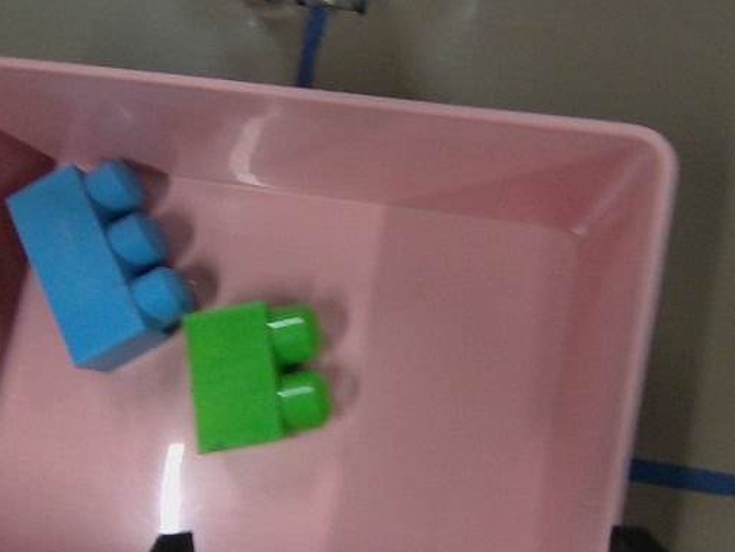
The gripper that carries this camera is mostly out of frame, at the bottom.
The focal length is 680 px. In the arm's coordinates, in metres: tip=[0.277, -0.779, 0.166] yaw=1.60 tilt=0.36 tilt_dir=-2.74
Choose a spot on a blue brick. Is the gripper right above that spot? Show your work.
Blue brick: pixel (98, 254)
Spot straight below the gripper: (424, 501)
Gap right in the picture ≈ -0.147 m
Gap up in the picture ≈ 0.117 m
Picture right, in the arm's axes = (cos(yaw), sin(yaw)) = (cos(1.60), sin(1.60)) = (-0.029, 1.000)
Picture up, in the arm's axes = (-sin(yaw), cos(yaw)) = (-1.000, -0.029)
Move = gap right × picture right + gap up × picture up = -0.147 × (-0.029, 1.000) + 0.117 × (-1.000, -0.029) = (-0.113, -0.150) m
Target = tip + move = (0.277, -0.779) + (-0.113, -0.150) = (0.164, -0.929) m
Length of the move = √((-0.113)² + (-0.150)²) = 0.188 m
Lined up (within 0.02 m)? 0.188 ≥ 0.02, so no
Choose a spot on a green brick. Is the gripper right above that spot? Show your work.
Green brick: pixel (249, 399)
Spot straight below the gripper: (424, 501)
Gap right in the picture ≈ -0.073 m
Gap up in the picture ≈ 0.046 m
Picture right, in the arm's axes = (cos(yaw), sin(yaw)) = (cos(1.60), sin(1.60)) = (-0.029, 1.000)
Picture up, in the arm's axes = (-sin(yaw), cos(yaw)) = (-1.000, -0.029)
Move = gap right × picture right + gap up × picture up = -0.073 × (-0.029, 1.000) + 0.046 × (-1.000, -0.029) = (-0.044, -0.074) m
Target = tip + move = (0.277, -0.779) + (-0.044, -0.074) = (0.233, -0.853) m
Length of the move = √((-0.044)² + (-0.074)²) = 0.086 m
Lined up (within 0.02 m)? 0.086 ≥ 0.02, so no
